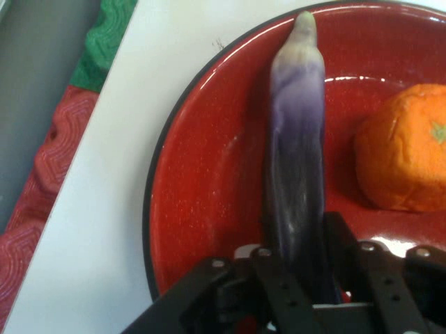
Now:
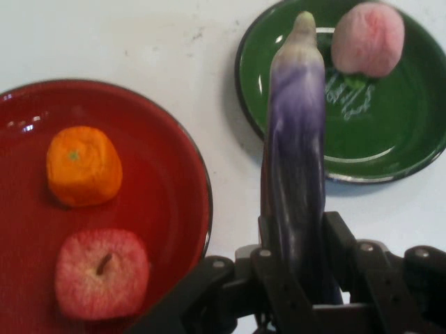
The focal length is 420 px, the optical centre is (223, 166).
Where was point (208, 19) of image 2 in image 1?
out of view
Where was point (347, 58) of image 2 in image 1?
out of view
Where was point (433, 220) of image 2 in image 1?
out of view
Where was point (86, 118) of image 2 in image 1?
[402, 71]
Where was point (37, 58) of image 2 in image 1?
out of view
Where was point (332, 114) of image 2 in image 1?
out of view
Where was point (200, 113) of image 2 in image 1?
out of view
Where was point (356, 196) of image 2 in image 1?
out of view
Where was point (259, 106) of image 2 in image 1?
out of view
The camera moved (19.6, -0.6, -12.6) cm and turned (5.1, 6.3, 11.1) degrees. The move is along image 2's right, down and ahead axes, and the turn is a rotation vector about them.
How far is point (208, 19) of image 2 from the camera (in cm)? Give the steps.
Same point in image 1: out of view, so can't triangulate
Estimated depth ≈ 46.6 cm
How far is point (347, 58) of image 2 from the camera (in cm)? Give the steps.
Same point in image 1: out of view, so can't triangulate
Estimated depth ≈ 42.0 cm
